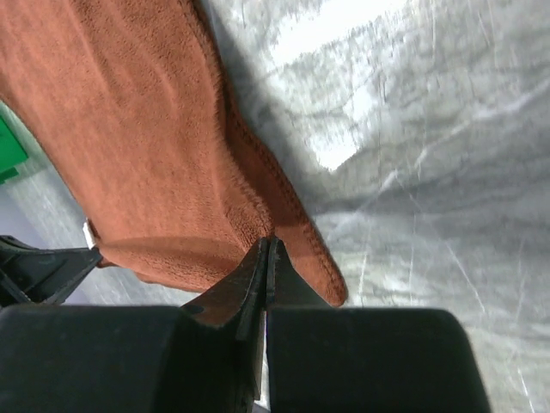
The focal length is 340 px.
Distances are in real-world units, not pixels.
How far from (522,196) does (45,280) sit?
426mm

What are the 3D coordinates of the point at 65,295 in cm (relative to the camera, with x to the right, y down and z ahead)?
(-23.5, 9.9, 36.4)

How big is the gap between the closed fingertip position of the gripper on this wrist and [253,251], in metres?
0.02

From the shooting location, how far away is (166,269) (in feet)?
0.81

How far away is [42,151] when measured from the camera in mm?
377

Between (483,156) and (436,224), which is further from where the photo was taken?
(436,224)

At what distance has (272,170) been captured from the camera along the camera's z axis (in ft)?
0.53

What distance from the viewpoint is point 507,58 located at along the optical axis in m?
0.09

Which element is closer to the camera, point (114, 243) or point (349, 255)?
point (349, 255)

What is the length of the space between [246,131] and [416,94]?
0.258 feet

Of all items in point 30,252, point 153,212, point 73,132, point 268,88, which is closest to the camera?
point 268,88

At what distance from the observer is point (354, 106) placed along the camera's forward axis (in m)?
0.13

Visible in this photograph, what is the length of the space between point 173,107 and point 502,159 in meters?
0.15

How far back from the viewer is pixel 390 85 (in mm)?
114

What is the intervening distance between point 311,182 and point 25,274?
360 mm

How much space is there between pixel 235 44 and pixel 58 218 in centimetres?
48.3

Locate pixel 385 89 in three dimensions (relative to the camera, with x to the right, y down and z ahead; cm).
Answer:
(3.5, -4.0, 11.5)

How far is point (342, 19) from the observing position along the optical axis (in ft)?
0.37

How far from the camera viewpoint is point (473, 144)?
0.11 meters

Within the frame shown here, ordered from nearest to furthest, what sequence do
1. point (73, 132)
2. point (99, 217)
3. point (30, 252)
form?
1. point (73, 132)
2. point (99, 217)
3. point (30, 252)

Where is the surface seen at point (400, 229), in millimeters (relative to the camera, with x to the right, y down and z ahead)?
(50, 10, 142)

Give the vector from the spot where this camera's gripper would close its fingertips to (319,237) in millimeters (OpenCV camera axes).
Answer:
(25, -1, 26)

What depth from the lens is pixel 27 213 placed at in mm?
630

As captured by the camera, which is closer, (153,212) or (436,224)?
(436,224)

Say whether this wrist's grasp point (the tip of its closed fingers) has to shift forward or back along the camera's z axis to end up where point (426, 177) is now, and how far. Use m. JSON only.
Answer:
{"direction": "back", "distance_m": 0.026}

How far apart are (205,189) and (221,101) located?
57 mm

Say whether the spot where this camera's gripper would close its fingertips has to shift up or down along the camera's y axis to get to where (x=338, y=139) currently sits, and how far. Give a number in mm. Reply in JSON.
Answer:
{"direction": "up", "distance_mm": 45}
